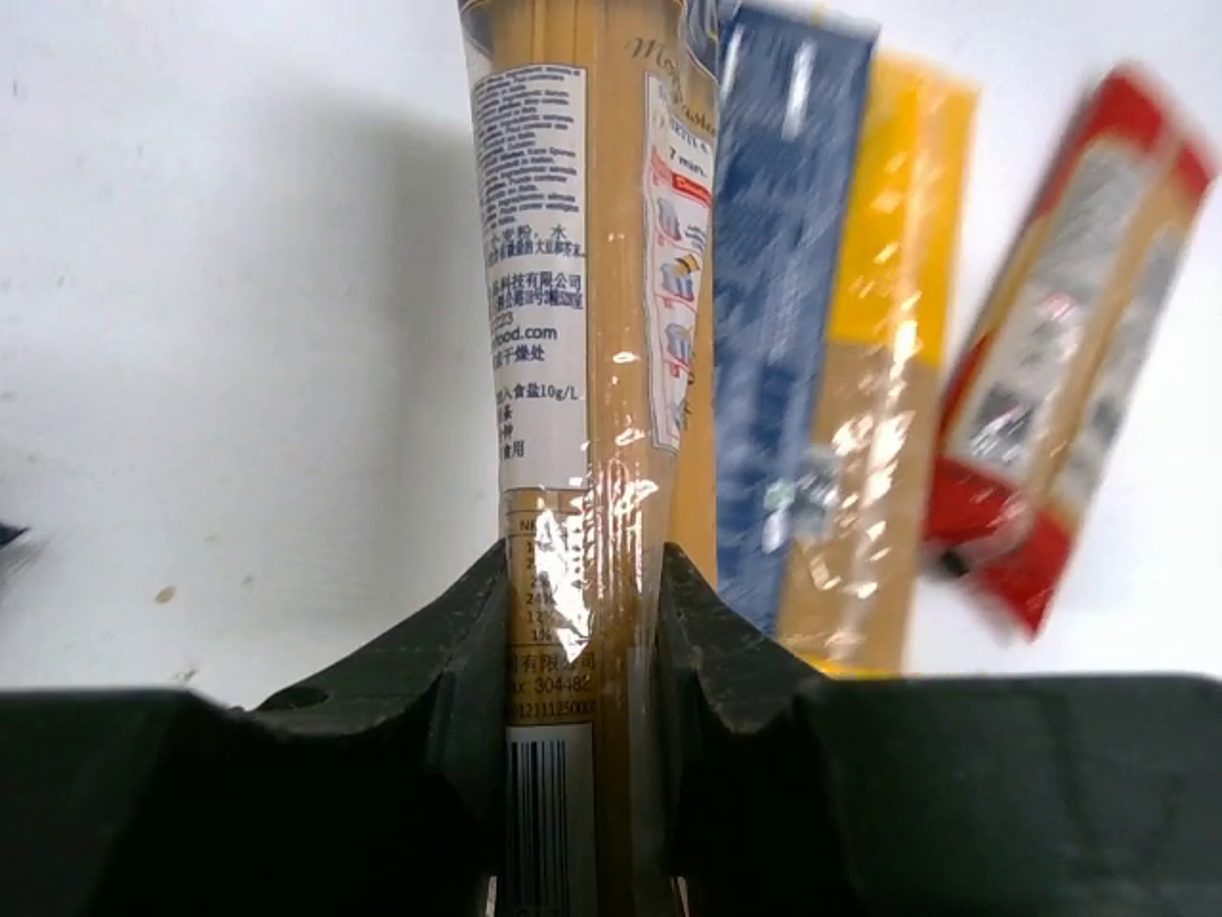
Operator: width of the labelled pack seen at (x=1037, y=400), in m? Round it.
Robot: 0.08 m
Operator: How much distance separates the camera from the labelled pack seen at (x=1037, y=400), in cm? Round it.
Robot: 33 cm
